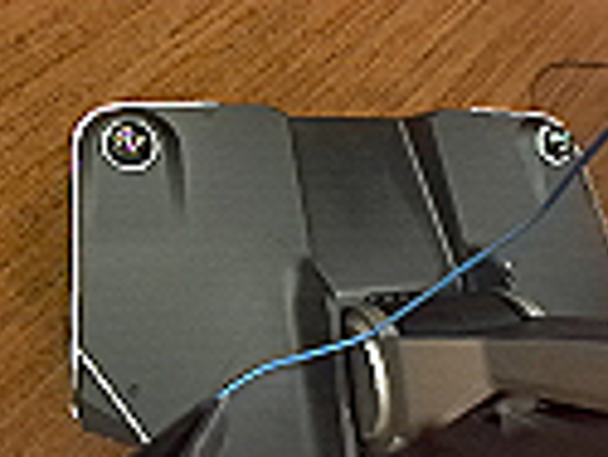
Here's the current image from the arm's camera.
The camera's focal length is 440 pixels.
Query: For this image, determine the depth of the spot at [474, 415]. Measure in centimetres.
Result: 29 cm
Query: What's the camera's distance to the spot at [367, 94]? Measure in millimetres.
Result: 661 mm
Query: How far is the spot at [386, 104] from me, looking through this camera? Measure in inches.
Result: 25 in
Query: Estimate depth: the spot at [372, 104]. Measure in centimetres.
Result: 64 cm
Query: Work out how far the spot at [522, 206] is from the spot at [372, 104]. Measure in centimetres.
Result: 24 cm
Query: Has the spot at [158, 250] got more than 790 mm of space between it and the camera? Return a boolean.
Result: False
